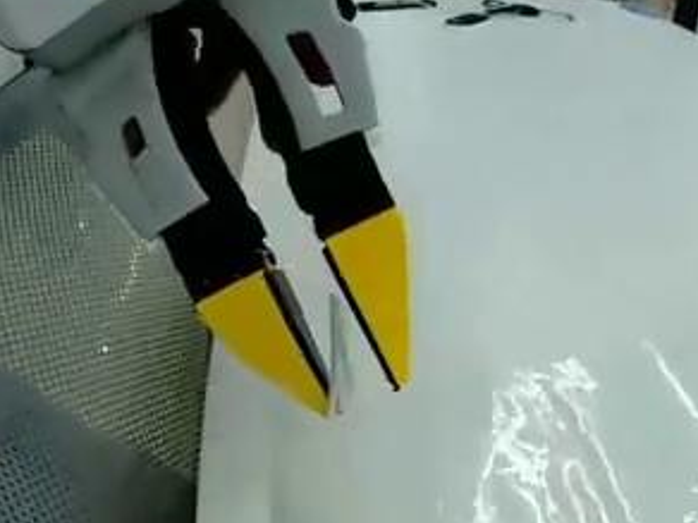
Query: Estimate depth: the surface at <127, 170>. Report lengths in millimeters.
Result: 129
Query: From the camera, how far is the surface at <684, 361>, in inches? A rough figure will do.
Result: 9
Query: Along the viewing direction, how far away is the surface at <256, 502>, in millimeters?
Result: 173
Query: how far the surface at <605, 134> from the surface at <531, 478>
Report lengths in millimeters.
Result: 380
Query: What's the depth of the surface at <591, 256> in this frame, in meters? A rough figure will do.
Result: 0.28
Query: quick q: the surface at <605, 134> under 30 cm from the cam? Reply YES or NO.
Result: NO
